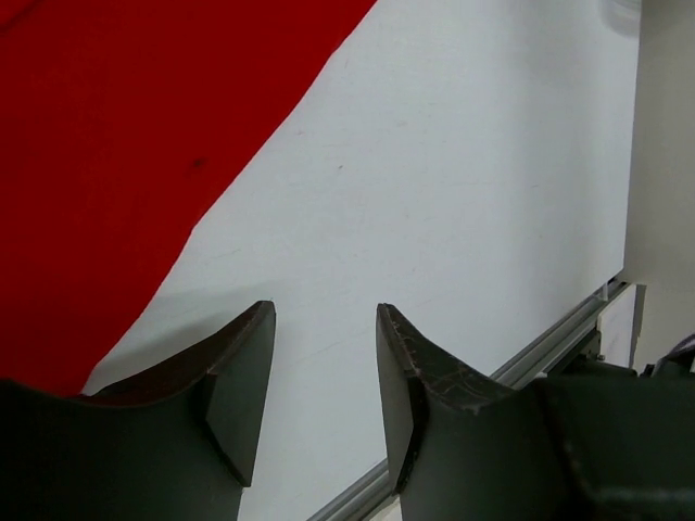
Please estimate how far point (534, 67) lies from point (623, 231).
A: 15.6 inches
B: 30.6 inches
A
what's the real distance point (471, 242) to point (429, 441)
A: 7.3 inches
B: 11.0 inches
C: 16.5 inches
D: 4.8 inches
B
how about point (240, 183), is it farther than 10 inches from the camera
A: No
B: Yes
A
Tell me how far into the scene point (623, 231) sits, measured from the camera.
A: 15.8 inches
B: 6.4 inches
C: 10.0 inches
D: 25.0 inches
D
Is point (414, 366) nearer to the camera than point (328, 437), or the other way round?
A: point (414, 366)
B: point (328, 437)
A
